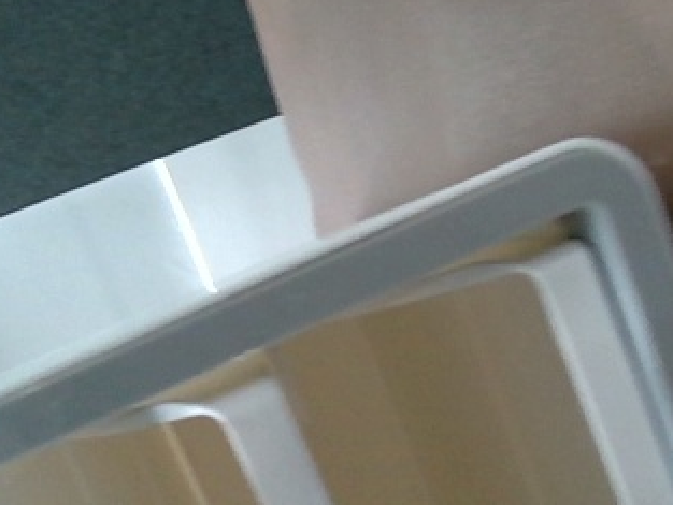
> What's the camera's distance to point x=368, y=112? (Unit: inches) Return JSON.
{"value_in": 15.0}
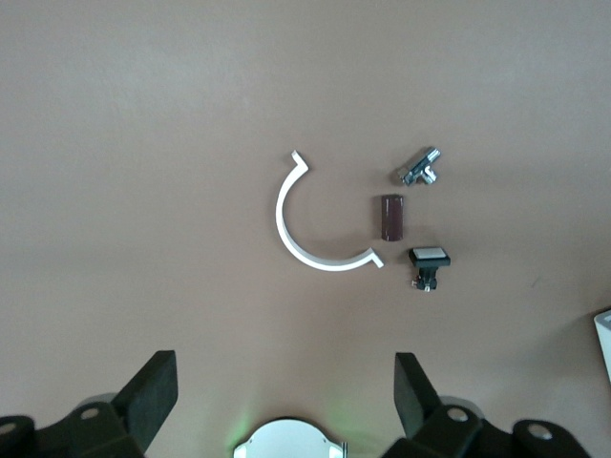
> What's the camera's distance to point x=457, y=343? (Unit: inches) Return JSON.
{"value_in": 23.1}
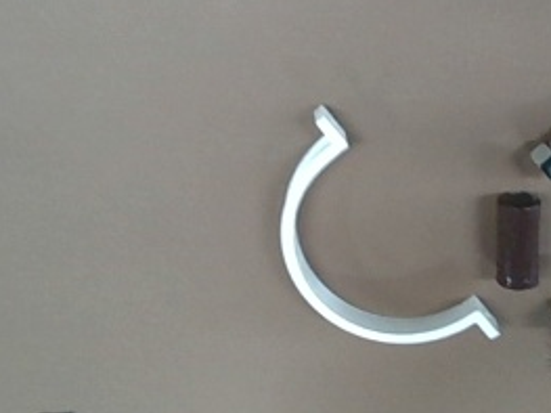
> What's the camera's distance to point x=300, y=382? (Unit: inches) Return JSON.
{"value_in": 24.1}
